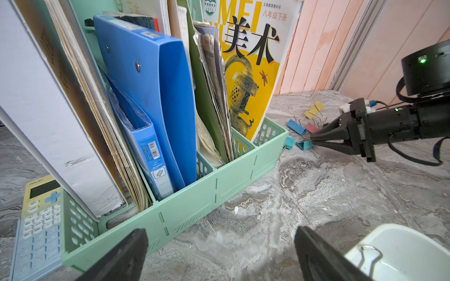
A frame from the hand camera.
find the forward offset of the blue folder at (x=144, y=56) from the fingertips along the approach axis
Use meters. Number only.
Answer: 0.077
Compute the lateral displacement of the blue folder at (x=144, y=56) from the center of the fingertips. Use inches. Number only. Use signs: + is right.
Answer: -2.4
